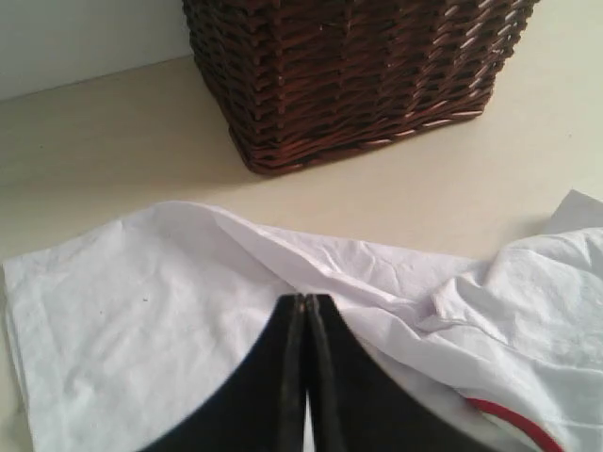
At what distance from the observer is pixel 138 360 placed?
0.325 m

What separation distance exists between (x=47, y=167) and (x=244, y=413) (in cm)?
45.4

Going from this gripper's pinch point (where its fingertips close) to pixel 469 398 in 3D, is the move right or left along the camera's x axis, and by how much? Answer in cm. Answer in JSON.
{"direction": "right", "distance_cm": 10.9}

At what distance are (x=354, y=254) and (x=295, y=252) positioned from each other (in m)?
0.049

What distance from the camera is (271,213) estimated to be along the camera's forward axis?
416 millimetres

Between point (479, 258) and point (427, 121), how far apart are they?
15.9 centimetres

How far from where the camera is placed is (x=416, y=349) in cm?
31.9

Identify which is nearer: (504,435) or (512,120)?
(504,435)

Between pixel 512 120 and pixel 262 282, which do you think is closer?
pixel 262 282

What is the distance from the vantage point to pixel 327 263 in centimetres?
37.5

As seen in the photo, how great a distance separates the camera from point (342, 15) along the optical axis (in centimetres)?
32.9

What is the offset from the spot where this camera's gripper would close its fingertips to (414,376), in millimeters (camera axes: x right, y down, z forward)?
(76, 85, 199)

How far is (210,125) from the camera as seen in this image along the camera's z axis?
0.491 m

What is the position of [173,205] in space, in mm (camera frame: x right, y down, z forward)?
(-114, 1, 420)

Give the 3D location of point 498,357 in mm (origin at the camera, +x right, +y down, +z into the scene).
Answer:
(130, 100, 307)

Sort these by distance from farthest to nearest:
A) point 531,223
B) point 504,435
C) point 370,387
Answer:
point 531,223, point 504,435, point 370,387

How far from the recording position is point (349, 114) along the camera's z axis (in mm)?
411

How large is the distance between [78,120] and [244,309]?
295 mm

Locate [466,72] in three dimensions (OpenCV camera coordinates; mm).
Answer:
(157, -125, 441)

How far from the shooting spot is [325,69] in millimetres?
357

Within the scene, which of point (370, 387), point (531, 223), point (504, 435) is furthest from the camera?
point (531, 223)

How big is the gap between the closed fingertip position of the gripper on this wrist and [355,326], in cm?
23.1

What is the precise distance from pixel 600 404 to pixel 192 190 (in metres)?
0.351

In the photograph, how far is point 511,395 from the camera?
0.293 meters

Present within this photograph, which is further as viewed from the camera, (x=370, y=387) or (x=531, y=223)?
(x=531, y=223)

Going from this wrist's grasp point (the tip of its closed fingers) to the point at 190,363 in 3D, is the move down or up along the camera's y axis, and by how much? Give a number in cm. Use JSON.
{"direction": "down", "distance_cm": 7.8}

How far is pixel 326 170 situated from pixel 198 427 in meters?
0.394
